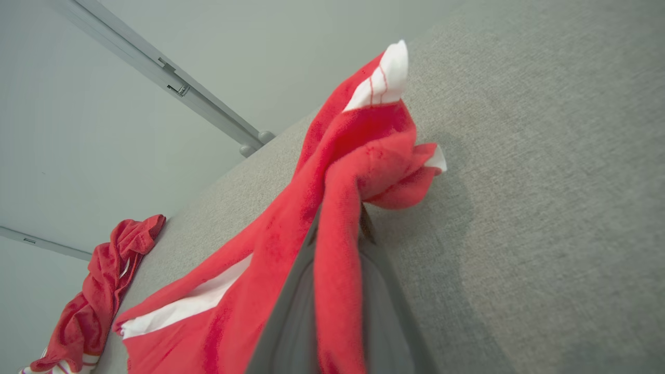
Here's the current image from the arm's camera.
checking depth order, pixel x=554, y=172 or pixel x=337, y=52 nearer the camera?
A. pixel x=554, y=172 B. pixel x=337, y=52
A
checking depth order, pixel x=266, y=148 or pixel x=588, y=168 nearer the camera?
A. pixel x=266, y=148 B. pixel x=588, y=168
B
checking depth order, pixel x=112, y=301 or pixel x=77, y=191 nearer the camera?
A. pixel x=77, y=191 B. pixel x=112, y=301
B
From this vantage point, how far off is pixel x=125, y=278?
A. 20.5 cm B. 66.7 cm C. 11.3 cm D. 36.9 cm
D
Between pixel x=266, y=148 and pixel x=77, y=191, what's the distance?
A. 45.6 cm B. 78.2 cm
B
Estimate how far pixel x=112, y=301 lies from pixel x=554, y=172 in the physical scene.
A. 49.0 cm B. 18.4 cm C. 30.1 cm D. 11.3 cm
A
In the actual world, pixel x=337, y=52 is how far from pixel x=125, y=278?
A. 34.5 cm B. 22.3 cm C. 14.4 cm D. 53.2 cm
D
